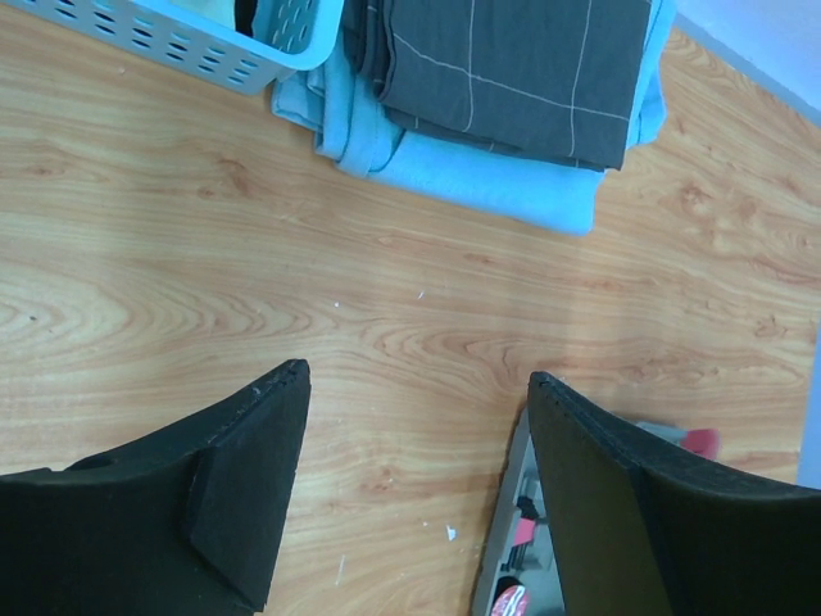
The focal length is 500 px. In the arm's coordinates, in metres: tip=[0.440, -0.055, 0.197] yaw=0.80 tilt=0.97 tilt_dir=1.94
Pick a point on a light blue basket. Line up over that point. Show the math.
Light blue basket: at (158, 31)
Where the gripper would land: (264, 331)
Offset right in the image ≈ -0.063 m
Offset up in the image ≈ 0.138 m
Image right, in the arm's axes = (cos(yaw), sin(yaw)) = (cos(0.80), sin(0.80)) = (0.697, 0.717)
Image up, in the arm's axes = (-sin(yaw), cos(yaw)) = (-0.717, 0.697)
Move = offset right · image right + offset up · image up = -0.063 · (0.697, 0.717) + 0.138 · (-0.717, 0.697) = (-0.143, 0.051) m
Target = tip + move = (0.440, -0.055) + (-0.143, 0.051) = (0.297, -0.004) m
Distance to move = √((-0.143)² + 0.051²) = 0.152 m
Lined up already (within 0.02 m)? 0.152 ≥ 0.02, so no
